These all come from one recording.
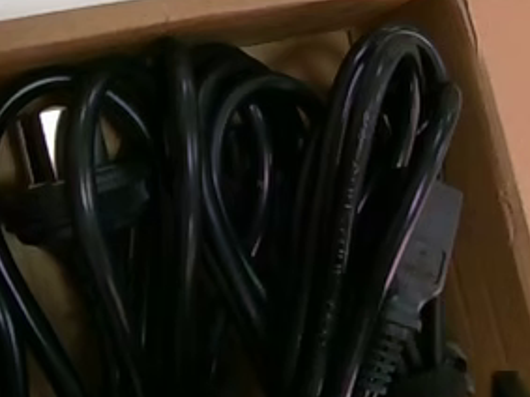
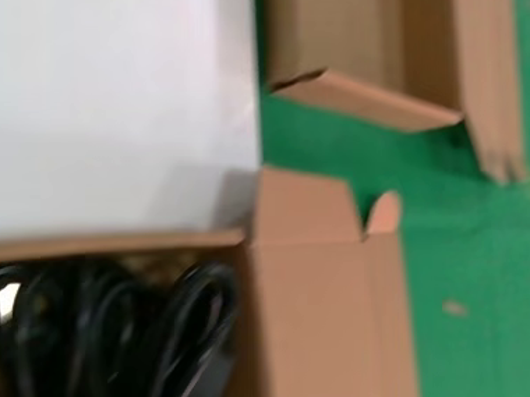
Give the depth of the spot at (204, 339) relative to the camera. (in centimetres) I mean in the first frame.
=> It's roughly 19.6 centimetres from the lens.
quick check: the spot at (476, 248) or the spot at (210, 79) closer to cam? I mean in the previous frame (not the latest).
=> That would be the spot at (210, 79).
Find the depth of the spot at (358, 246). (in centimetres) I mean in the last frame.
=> Around 43.4 centimetres.
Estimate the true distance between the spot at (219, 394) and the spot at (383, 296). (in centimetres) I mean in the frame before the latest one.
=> Just about 5.1 centimetres.
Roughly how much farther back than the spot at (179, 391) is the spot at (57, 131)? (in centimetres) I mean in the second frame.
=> Something like 4.4 centimetres.
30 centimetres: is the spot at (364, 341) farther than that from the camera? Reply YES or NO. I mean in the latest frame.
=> YES
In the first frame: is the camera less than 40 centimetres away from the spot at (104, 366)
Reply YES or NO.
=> YES
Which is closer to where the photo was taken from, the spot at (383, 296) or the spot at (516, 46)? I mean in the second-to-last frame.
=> The spot at (383, 296), I think.
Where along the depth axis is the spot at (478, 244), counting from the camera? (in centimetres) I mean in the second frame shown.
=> 56.1 centimetres.
